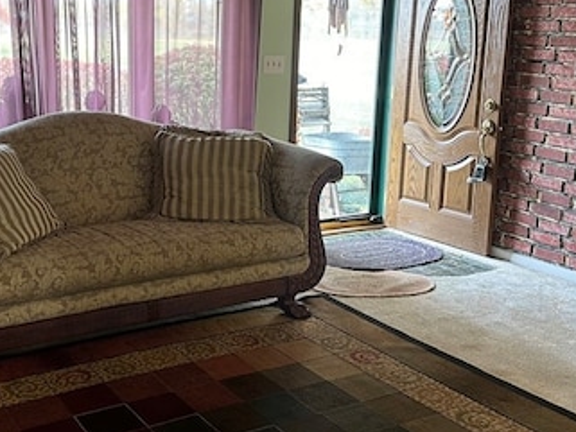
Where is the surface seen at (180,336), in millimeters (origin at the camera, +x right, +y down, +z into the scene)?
(-492, 543, 3611)

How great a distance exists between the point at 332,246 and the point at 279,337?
1623 mm

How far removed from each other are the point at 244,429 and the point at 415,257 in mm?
2462

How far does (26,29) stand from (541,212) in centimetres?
317

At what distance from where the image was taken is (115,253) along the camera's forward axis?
3290 millimetres

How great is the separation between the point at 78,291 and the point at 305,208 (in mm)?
1214

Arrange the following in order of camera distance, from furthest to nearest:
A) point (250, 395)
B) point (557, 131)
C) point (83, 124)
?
point (557, 131) → point (83, 124) → point (250, 395)

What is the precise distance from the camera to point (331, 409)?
3043 mm

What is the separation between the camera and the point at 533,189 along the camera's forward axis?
4979 mm

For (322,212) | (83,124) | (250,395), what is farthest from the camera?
(322,212)

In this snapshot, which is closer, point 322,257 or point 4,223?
point 4,223

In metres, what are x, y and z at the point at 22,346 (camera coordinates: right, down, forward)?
(-1.08, 0.53, 3.18)

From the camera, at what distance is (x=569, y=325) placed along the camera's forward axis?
4076 mm

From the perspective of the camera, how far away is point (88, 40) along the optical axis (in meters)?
4.12

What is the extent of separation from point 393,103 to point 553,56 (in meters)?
1.22

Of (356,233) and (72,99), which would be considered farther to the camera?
(356,233)

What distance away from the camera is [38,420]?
280cm

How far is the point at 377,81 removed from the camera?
589cm

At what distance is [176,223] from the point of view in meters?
3.72

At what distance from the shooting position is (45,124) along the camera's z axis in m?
3.79

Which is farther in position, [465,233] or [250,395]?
[465,233]

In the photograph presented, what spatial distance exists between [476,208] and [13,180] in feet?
9.91

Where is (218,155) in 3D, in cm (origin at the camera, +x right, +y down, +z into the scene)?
(-35, -30, 389)
